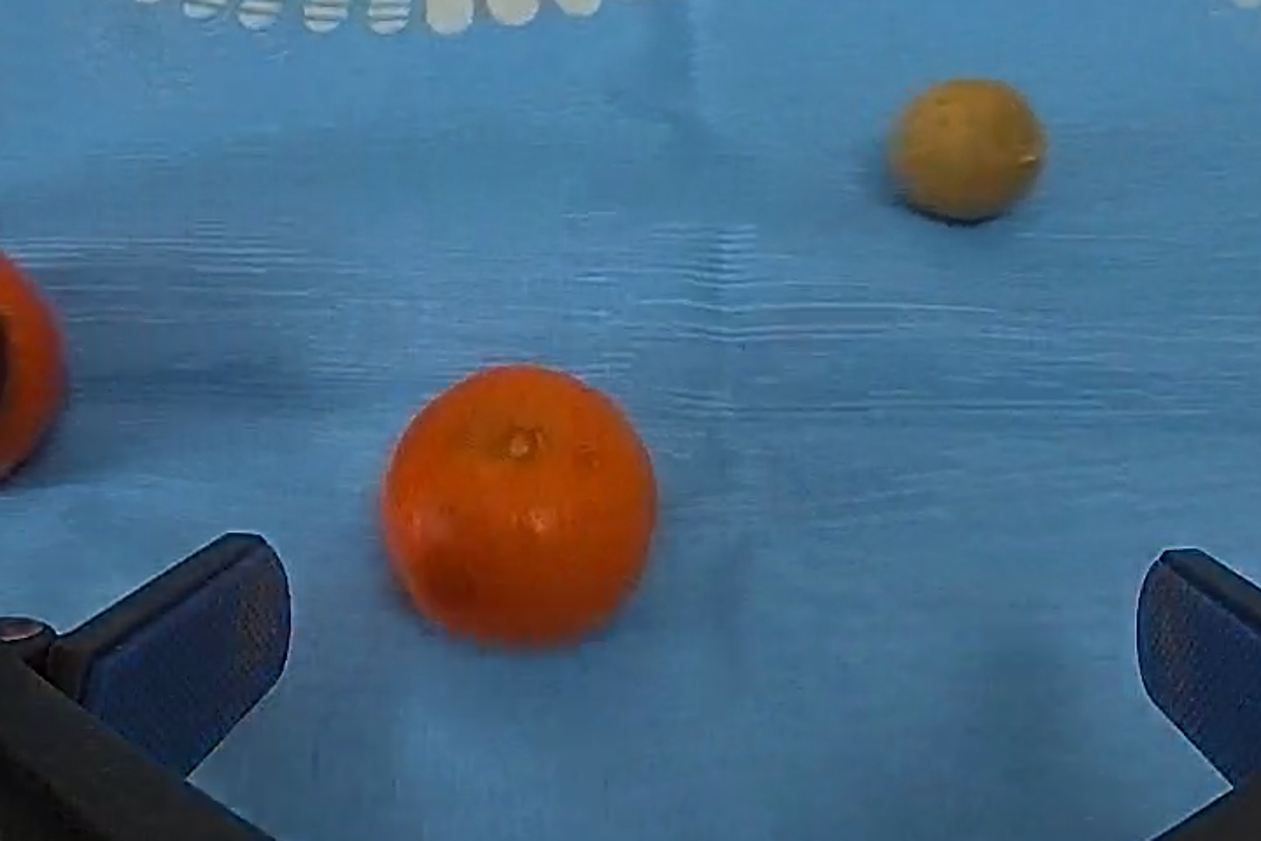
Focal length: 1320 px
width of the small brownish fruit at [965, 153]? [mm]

29 mm

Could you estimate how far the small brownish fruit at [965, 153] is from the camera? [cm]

23.3 cm

